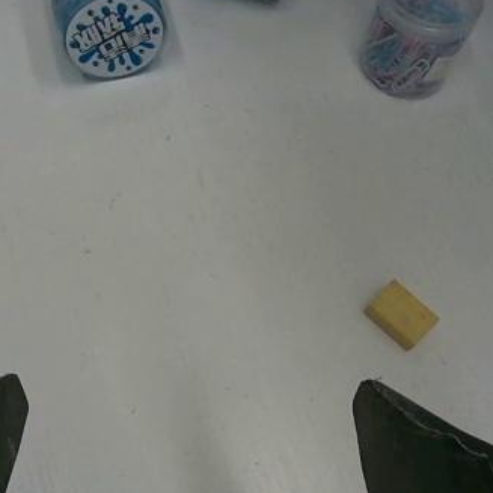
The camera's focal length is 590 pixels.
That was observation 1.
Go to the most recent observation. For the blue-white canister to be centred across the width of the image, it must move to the right.
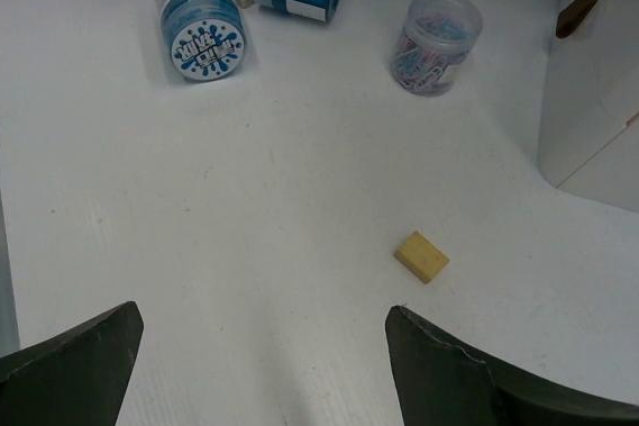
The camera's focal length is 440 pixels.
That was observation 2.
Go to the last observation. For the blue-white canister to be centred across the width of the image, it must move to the right.
